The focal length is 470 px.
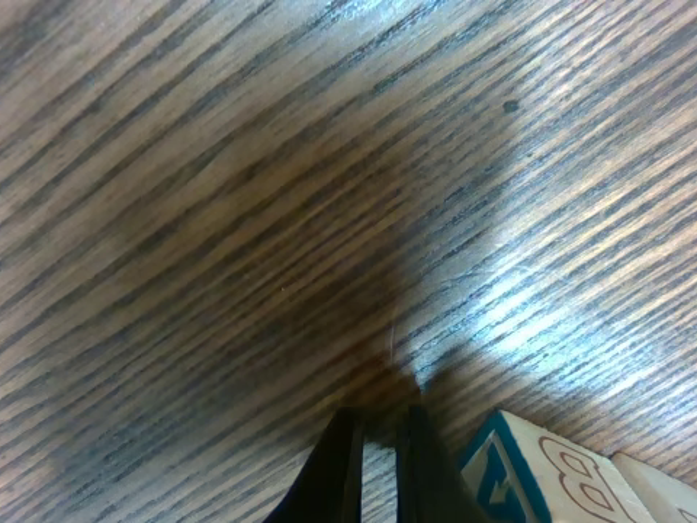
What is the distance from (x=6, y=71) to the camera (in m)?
0.07

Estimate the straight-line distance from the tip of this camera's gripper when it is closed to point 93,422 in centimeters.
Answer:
5.5

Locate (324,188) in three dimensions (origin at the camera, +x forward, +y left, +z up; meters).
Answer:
(0.081, 0.004, 0.012)

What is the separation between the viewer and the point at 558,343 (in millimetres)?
91

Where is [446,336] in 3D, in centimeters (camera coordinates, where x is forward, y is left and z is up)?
(9.0, -1.9, -1.4)

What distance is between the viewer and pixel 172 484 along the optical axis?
10.1 cm

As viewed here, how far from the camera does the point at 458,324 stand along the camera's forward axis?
0.293 feet

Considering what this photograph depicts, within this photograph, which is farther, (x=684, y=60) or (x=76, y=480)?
(x=76, y=480)

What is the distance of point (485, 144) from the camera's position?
7.9 cm

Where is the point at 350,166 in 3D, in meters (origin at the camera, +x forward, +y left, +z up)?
(0.080, 0.000, 0.016)

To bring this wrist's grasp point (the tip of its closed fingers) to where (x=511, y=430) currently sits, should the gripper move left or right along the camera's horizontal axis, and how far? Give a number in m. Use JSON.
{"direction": "right", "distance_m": 0.027}

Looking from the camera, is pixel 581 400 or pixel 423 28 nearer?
pixel 423 28

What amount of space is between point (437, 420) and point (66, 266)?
0.08 meters

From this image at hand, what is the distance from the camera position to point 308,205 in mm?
82

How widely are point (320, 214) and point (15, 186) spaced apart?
50 millimetres

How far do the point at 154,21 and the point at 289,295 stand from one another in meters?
0.05

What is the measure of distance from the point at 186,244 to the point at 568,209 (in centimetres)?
6.8

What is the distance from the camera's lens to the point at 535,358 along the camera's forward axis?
0.09 metres

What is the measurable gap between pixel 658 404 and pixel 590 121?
62 mm

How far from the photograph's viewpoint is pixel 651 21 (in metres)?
0.07

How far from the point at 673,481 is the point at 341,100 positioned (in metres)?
0.11

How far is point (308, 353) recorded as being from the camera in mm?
91

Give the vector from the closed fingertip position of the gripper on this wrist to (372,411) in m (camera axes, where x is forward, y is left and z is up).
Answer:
(0.000, -0.001, 0.003)
